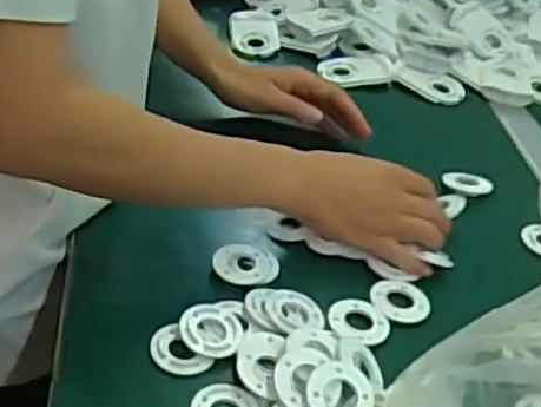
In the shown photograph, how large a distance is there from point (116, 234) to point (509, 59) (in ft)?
1.952

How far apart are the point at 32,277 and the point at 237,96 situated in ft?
0.935

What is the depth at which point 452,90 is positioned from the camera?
0.957 metres

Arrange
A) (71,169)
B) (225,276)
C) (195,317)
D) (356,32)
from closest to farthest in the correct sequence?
1. (71,169)
2. (195,317)
3. (225,276)
4. (356,32)

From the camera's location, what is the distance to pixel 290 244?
26.65 inches

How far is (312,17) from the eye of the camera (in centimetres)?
101.9

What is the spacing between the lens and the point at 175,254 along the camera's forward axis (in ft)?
2.082

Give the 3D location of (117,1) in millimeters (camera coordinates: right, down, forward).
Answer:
(-120, -158, 609)

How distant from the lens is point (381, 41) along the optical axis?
0.996m

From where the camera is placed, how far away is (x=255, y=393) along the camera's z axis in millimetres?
527

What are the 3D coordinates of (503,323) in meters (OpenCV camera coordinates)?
(0.148, 0.076, 0.523)

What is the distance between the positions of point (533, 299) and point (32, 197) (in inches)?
14.32

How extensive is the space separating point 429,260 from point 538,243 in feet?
0.443

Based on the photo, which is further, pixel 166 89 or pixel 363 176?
pixel 166 89

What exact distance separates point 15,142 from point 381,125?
0.521 metres

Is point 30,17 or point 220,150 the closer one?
point 30,17

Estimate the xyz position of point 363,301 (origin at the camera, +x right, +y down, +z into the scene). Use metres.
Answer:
(0.071, 0.075, 0.624)

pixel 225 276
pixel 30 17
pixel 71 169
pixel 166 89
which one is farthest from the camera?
pixel 166 89

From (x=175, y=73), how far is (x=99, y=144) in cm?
35.4

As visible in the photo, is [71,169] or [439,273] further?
[439,273]

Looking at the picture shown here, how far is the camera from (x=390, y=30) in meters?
1.009

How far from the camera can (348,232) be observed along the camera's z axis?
65.2 centimetres

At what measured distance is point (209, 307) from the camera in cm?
58.0
